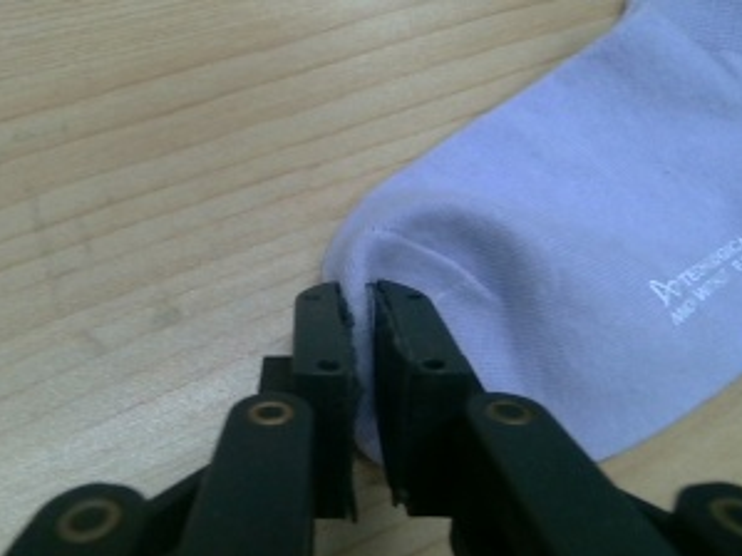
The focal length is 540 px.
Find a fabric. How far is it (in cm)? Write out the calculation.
Pixel: (604, 229)
Opposite edges: (525, 93), (731, 379)
Apparent size = √((731 - 525)² + (379 - 93)²) = 352 px
Real size ≈ 7.7 cm
Distance = focal length × real size / apparent size = 540 × 7.7 / 352 = 11.8 cm
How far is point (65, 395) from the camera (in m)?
0.107
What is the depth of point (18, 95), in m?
0.129
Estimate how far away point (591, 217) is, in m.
0.110
